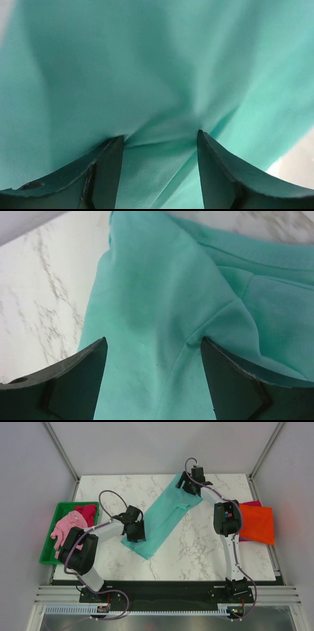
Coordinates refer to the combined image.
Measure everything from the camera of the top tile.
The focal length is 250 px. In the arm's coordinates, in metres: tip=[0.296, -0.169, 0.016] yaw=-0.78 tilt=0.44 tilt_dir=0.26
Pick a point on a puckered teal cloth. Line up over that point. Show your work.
Puckered teal cloth: pixel (145, 50)
Spot straight below the gripper: (156, 134)
Gap right in the picture ≈ -0.005 m
Gap up in the picture ≈ 0.053 m
Picture right, in the arm's axes = (cos(yaw), sin(yaw)) = (cos(-0.78), sin(-0.78)) = (0.711, -0.703)
Picture up, in the arm's axes = (-sin(yaw), cos(yaw)) = (0.703, 0.711)
Move = gap right · picture right + gap up · picture up = -0.005 · (0.711, -0.703) + 0.053 · (0.703, 0.711) = (0.034, 0.041) m
Target = tip + move = (0.296, -0.169) + (0.034, 0.041) = (0.330, -0.128) m
Length of the move = √(0.034² + 0.041²) = 0.053 m
Lined up before the move (within 0.02 m)? 0.053 ≥ 0.02, so no
